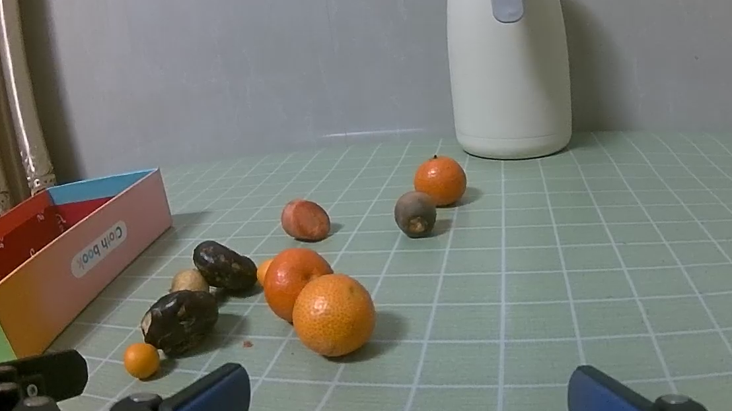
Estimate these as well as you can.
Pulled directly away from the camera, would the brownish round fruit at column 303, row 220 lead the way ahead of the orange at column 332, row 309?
Yes
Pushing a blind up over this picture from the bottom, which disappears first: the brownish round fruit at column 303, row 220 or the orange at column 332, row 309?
The orange
